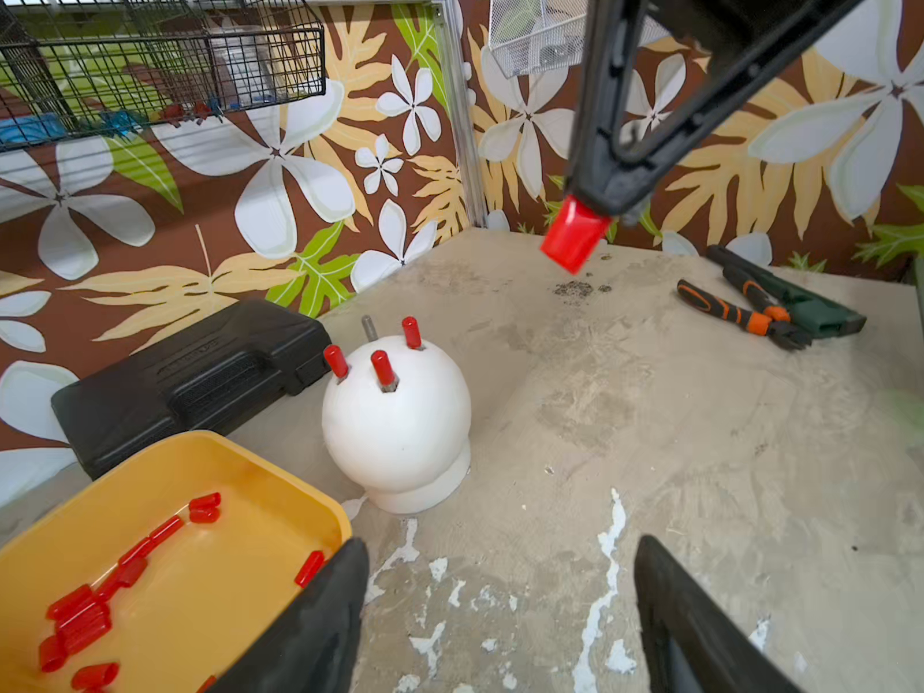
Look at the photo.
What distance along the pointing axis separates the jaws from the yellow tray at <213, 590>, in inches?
4.5 in
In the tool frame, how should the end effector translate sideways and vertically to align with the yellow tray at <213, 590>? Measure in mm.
left 214 mm; down 194 mm
